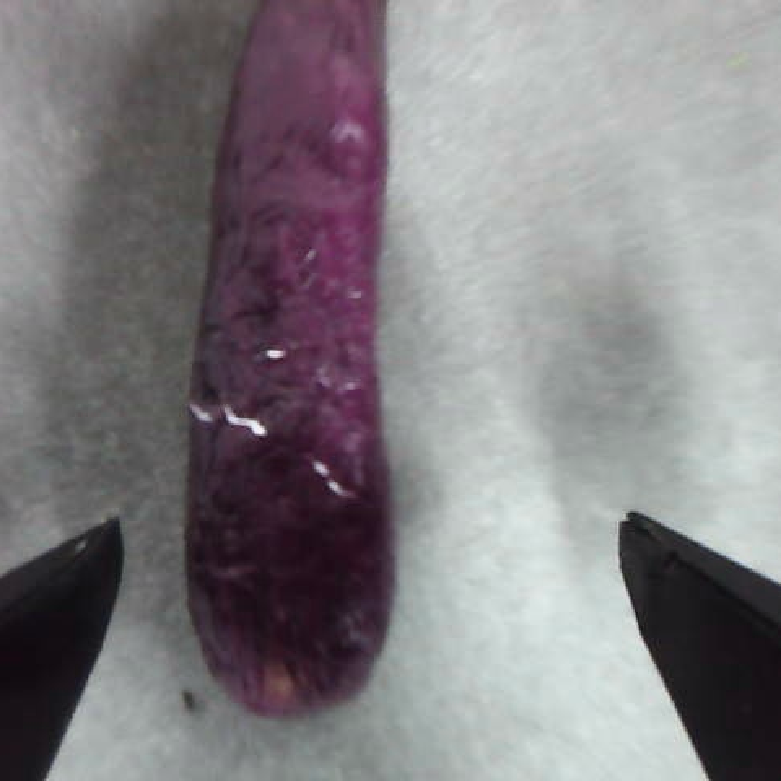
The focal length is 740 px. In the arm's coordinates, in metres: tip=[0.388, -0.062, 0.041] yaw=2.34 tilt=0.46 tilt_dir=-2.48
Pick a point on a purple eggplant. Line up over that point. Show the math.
Purple eggplant: pixel (290, 532)
Spot straight below the gripper: (373, 540)
Error right in the picture ≈ -0.014 m
Error up in the picture ≈ 0.003 m
Picture right, in the arm's axes = (cos(yaw), sin(yaw)) = (cos(2.34), sin(2.34)) = (-0.696, 0.718)
Picture up, in the arm's axes = (-sin(yaw), cos(yaw)) = (-0.718, -0.696)
Move = error right * picture right + error up * picture up = -0.014 * (-0.696, 0.718) + 0.003 * (-0.718, -0.696) = (0.008, -0.012) m
New position = tip + move = (0.388, -0.062) + (0.008, -0.012) = (0.396, -0.074) m
Distance to move = sqrt(0.008^2 + (-0.012)^2) = 0.014 m
Lined up before the move (within 0.02 m)? 0.014 < 0.02, so yes
